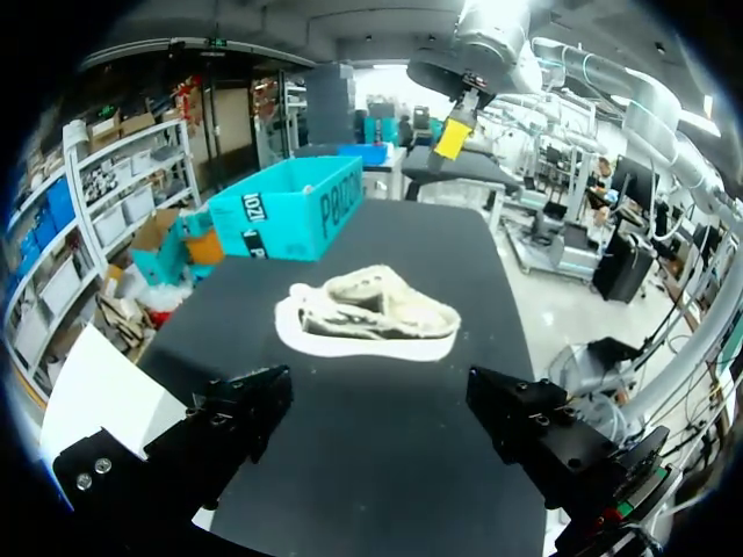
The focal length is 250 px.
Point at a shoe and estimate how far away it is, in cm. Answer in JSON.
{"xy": [365, 312], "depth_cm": 27.4}
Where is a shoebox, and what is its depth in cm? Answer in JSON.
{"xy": [287, 211], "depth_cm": 44.7}
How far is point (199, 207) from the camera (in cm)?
174.9
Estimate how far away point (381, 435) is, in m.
0.247
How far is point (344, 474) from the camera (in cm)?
20.9
